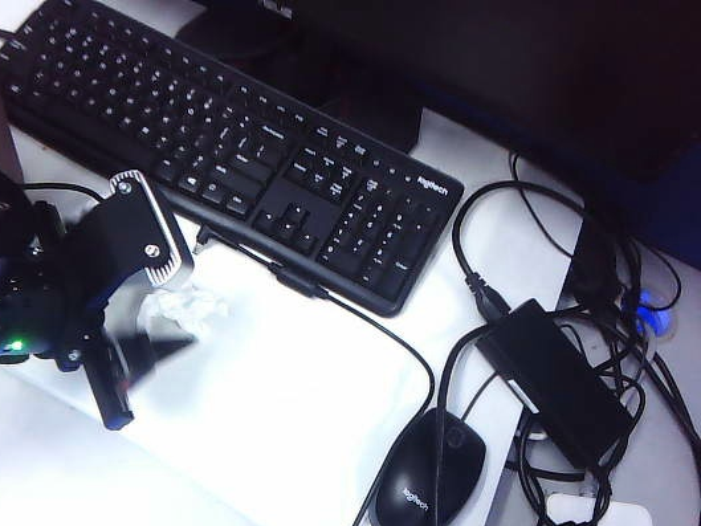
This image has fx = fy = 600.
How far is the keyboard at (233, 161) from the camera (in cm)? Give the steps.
Physical span: about 44.3 cm
Endpoints: (3, 45), (427, 259)
Apparent span = sqrt((427 - 3)^2 + (259 - 45)^2) = 475 px
Depth = focal length * physical span / apparent span = 600 * 44.3 / 475 = 56.0 cm
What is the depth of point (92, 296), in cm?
34.8
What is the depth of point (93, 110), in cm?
54.9
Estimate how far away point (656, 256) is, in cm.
66.2
